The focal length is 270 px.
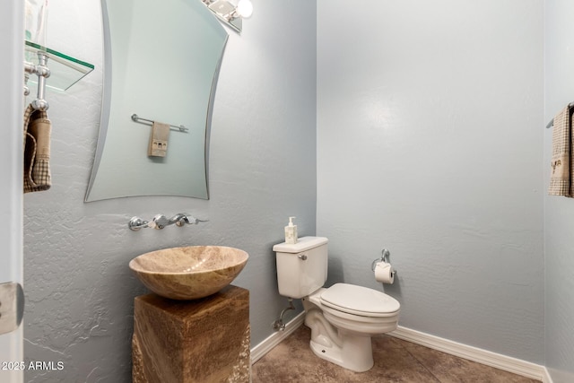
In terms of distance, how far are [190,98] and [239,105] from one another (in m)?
0.34

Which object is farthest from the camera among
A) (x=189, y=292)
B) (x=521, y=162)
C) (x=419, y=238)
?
(x=419, y=238)

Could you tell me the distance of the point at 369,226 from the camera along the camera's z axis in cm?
208

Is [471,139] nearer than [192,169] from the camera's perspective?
No

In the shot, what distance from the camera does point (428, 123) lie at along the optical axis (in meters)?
1.87

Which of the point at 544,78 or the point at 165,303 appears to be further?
the point at 544,78

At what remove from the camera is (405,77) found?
1.95 m

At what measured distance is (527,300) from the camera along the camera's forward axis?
1578 millimetres

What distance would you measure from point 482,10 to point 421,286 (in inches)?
72.9

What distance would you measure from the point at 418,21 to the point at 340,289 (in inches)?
77.5

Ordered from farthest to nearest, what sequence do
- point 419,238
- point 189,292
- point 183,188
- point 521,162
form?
point 419,238, point 521,162, point 183,188, point 189,292

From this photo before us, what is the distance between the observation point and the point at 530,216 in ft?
5.15

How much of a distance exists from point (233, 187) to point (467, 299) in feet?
5.43

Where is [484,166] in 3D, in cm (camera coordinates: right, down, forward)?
(124, -16, 169)

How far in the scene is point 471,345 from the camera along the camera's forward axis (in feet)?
5.67

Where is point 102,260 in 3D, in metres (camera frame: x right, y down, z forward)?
(-0.72, 0.27, 1.05)

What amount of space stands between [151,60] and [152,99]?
0.55 feet

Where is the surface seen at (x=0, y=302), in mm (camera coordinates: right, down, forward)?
(-334, 130, 313)

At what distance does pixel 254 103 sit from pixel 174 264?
3.56 feet

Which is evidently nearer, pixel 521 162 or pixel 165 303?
pixel 165 303

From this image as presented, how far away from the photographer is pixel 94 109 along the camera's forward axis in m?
1.03

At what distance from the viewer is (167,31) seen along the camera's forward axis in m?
1.26

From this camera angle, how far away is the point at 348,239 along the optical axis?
7.09 feet
